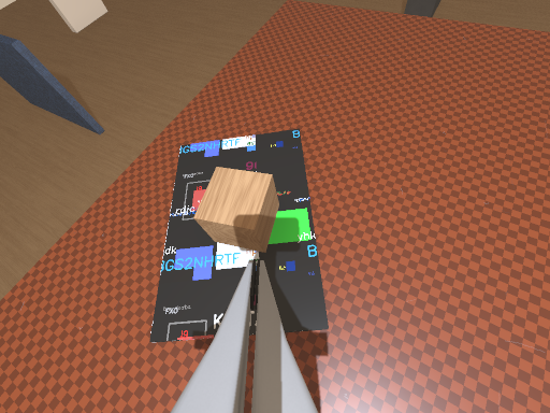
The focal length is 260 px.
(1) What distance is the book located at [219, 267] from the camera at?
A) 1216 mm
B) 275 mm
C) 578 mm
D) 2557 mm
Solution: B)
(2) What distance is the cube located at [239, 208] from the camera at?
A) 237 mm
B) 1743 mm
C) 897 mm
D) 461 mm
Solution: A)
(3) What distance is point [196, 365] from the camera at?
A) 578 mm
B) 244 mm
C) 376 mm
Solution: B)
